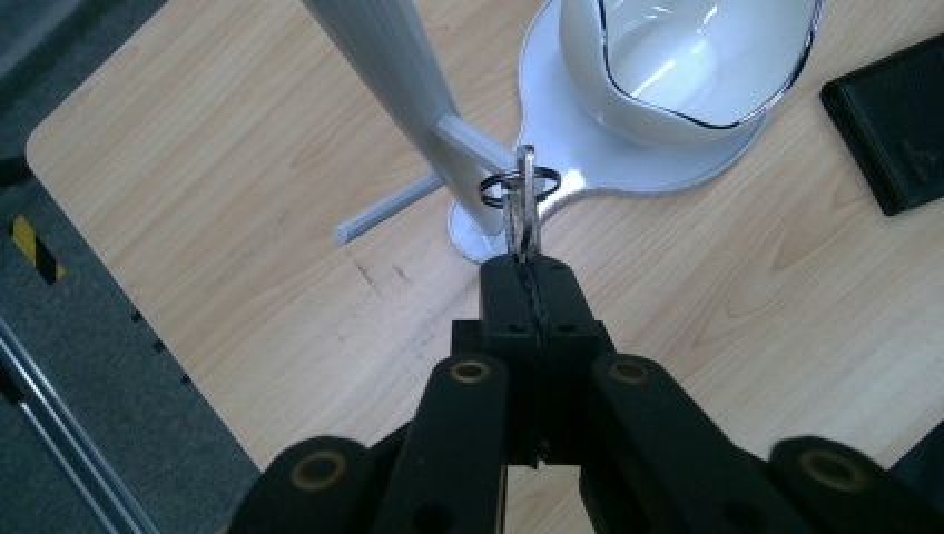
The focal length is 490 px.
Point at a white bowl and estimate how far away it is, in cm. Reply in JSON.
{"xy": [682, 65], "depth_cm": 31.6}
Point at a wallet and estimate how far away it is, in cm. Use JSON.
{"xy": [882, 101], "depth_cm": 29.9}
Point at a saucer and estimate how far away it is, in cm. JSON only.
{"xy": [604, 163], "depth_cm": 31.9}
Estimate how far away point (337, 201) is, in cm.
35.2
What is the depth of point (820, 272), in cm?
30.6
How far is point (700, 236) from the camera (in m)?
0.318
